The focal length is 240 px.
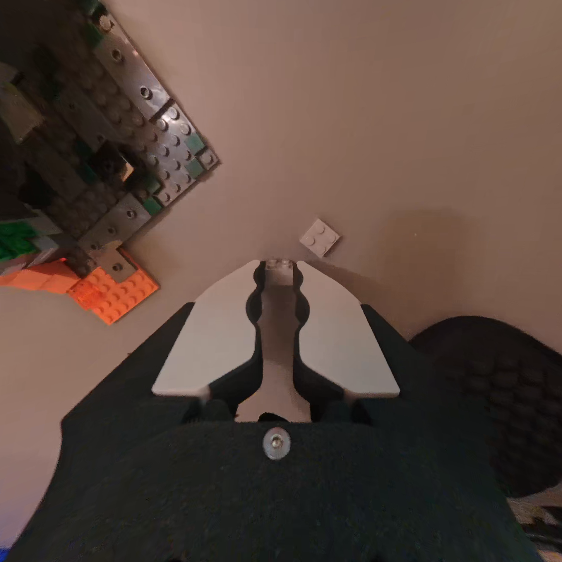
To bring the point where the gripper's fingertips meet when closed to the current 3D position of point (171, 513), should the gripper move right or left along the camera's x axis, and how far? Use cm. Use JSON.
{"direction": "left", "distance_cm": 1.7}

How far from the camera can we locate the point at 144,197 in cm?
13.0

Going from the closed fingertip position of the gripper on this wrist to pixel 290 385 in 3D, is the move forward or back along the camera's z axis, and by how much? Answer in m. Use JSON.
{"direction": "forward", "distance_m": 0.040}

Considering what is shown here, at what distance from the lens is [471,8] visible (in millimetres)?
101

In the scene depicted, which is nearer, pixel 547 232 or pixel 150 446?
pixel 150 446

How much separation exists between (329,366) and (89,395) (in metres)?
0.064

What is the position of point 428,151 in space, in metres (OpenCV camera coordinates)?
(0.076, -0.067, 0.122)

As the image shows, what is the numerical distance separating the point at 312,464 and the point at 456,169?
0.494 ft

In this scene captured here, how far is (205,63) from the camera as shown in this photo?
11.1 centimetres

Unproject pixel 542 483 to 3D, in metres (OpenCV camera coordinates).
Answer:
(0.207, 0.160, 0.187)

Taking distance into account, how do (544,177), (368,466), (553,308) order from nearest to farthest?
(368,466) → (544,177) → (553,308)

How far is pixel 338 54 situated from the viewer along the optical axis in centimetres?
10.8

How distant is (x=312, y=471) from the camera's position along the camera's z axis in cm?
4.5

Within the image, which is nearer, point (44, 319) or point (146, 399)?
point (146, 399)

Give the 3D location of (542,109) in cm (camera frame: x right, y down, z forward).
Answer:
(12.6, -8.3, 11.4)

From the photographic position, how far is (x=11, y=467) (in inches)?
9.13

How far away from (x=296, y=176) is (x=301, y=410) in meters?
0.176

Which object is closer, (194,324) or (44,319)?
(194,324)

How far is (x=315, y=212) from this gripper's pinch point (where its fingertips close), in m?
0.038

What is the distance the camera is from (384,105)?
11.5 cm

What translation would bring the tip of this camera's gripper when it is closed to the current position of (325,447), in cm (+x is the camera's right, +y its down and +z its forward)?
(1.0, 4.4, -9.5)

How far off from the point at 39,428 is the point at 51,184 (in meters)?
0.221

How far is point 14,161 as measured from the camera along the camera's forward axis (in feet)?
0.398

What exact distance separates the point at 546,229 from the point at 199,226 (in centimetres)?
20.0

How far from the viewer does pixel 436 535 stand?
38mm

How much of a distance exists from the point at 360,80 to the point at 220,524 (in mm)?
161

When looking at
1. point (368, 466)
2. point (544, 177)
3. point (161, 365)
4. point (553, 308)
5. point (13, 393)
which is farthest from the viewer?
point (13, 393)
